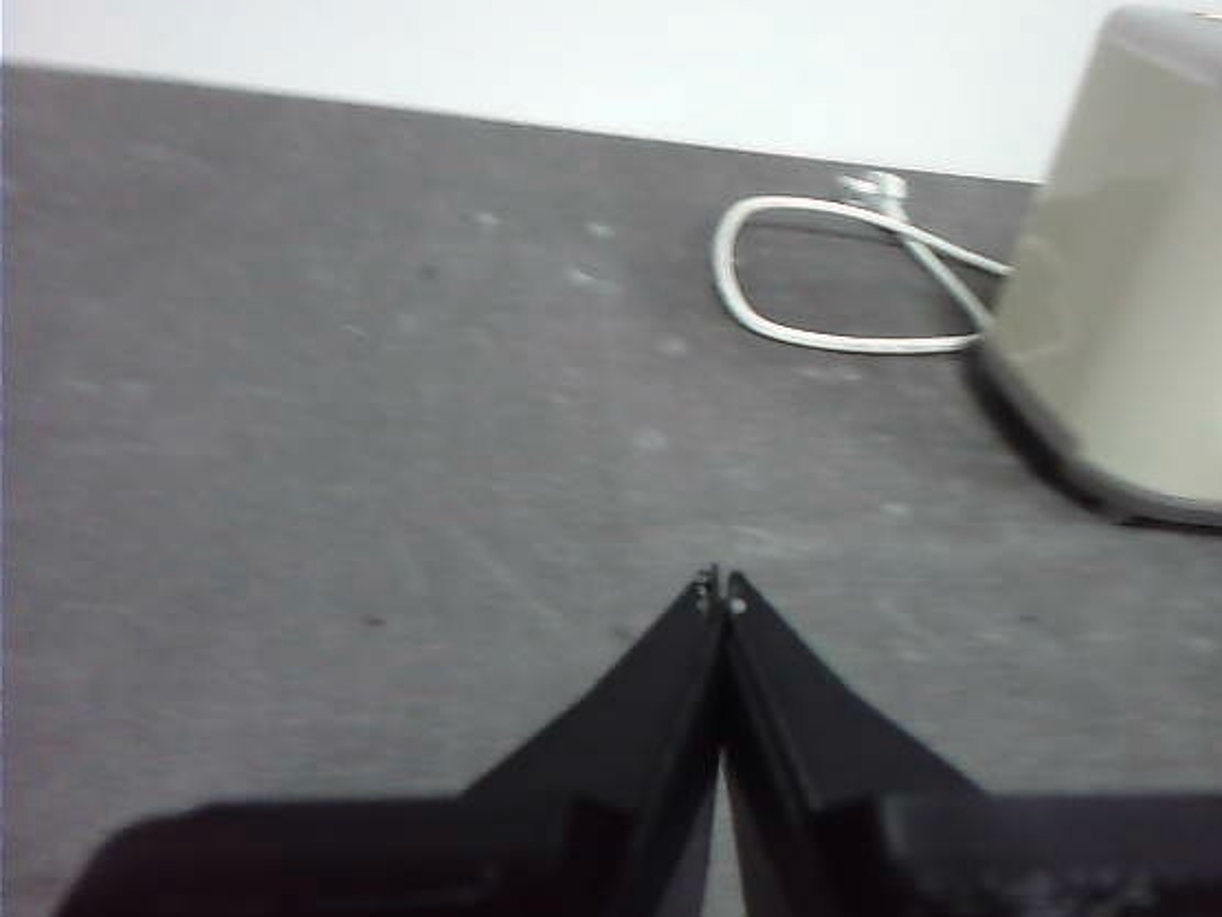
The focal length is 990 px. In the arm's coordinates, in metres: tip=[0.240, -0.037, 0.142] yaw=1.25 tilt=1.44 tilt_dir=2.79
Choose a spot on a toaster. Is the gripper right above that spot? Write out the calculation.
Toaster: at (1212, 304)
Spot straight below the gripper: below the image
Error right in the image ≈ 0.184 m
Error up in the image ≈ 0.239 m
Image right, in the arm's axes = (cos(yaw), sin(yaw)) = (cos(1.25), sin(1.25)) = (0.315, 0.949)
Image up, in the arm's axes = (-sin(yaw), cos(yaw)) = (-0.949, 0.315)
Move = error right × image right + error up × image up = 0.184 × (0.315, 0.949) + 0.239 × (-0.949, 0.315) = (-0.169, 0.250) m
Goal = tip + move = (0.240, -0.037) + (-0.169, 0.250) = (0.071, 0.213) m
Distance to move = √((-0.169)² + 0.250²) = 0.302 m
Lined up (within 0.02 m)? 0.302 ≥ 0.02, so no
